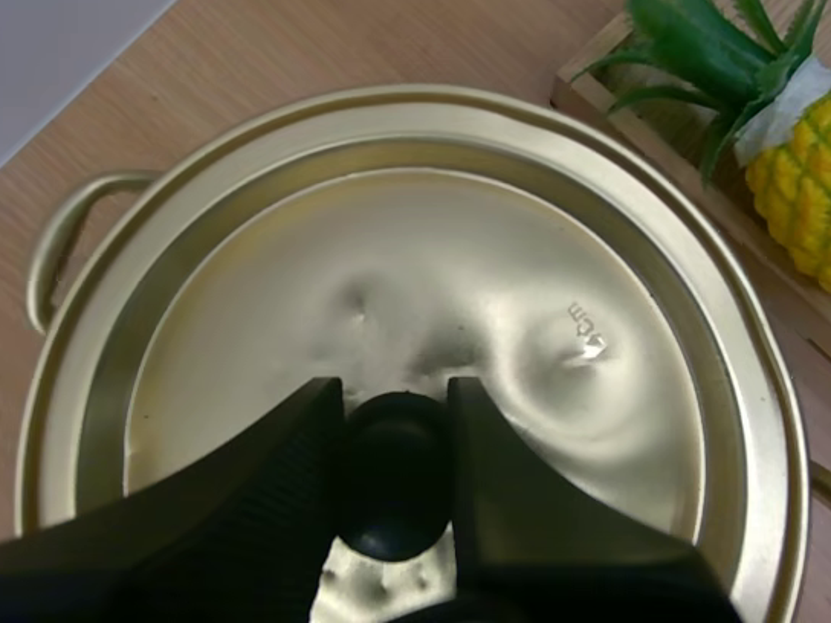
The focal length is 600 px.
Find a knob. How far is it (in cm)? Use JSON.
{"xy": [391, 478], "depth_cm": 11.3}
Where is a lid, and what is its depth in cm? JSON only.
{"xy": [419, 304], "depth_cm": 14.5}
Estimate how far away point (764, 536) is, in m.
0.131
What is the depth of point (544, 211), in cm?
14.5
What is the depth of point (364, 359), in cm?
14.4
